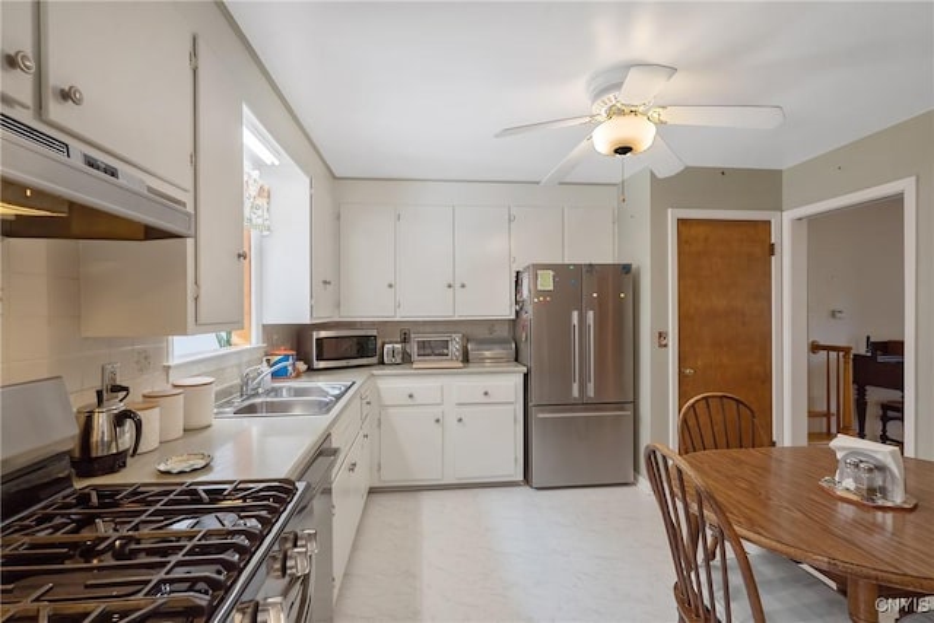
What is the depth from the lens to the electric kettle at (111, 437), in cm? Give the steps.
Opposite edges: (113, 385), (113, 472)
Real span across the view: about 23.4 cm
Span in the image = 472 - 385 = 87 px
Focal length: about 430 px
Distance = focal length * real span / span in the image = 430 * 23.4 / 87 = 115.7 cm
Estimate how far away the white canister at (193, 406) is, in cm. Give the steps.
Opposite edges: (193, 376), (193, 430)
Real span across the view: about 20.1 cm
Span in the image = 430 - 376 = 54 px
Distance = focal length * real span / span in the image = 430 * 20.1 / 54 = 160.1 cm
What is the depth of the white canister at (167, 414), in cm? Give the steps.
Opposite edges: (163, 388), (163, 442)
Real span across the view: about 18.1 cm
Span in the image = 442 - 388 = 54 px
Distance = focal length * real span / span in the image = 430 * 18.1 / 54 = 144.1 cm
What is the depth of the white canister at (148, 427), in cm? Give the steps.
Opposite edges: (143, 401), (151, 451)
Real span across the view: about 15.8 cm
Span in the image = sqrt((151 - 143)^2 + (451 - 401)^2) = 51 px
Distance = focal length * real span / span in the image = 430 * 15.8 / 51 = 133.2 cm
